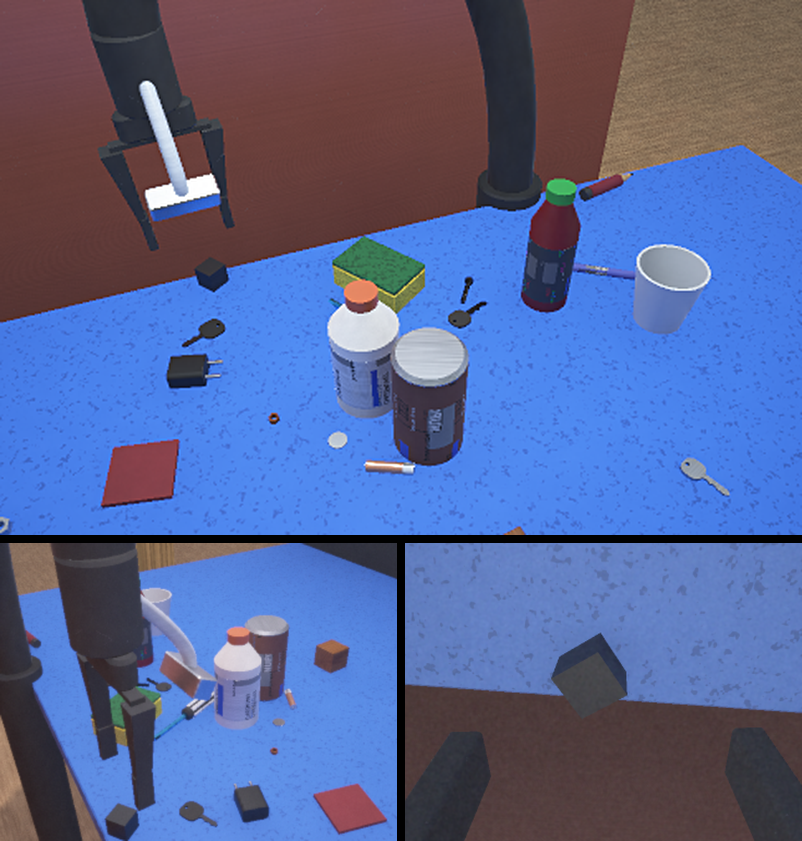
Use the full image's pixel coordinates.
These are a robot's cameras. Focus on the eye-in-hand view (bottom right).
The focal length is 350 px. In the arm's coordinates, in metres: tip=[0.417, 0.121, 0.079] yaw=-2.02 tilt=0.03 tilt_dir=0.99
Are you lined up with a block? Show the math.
Block: at (590, 676)
Going straight down, the gripper lands at: (611, 672)
Offset right in the picture ≈ -0.009 m
Offset up in the picture ≈ -0.002 m
Picture right, in the arm's axes = (cos(yaw), sin(yaw)) = (cos(-2.02), sin(-2.02)) = (-0.434, -0.901)
Picture up, in the arm's axes = (-sin(yaw), cos(yaw)) = (0.901, -0.434)
Move = offset right × picture right + offset up × picture up = -0.009 × (-0.434, -0.901) + (-0.002) × (0.901, -0.434) = (0.002, 0.009) m
Target = tip + move = (0.417, 0.121) + (0.002, 0.009) = (0.419, 0.130) m
Length of the move = √(0.002² + 0.009²) = 0.009 m
Lined up (within 0.02 m)? 0.009 < 0.02, so yes
